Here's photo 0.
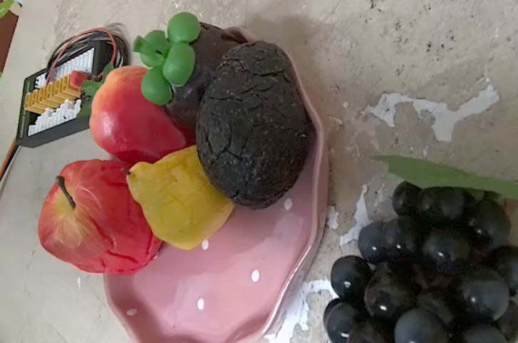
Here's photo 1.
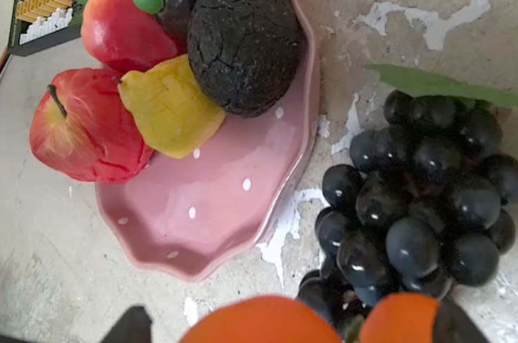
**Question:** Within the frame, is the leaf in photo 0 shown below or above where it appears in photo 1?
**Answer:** below

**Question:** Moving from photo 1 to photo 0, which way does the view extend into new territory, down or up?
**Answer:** up

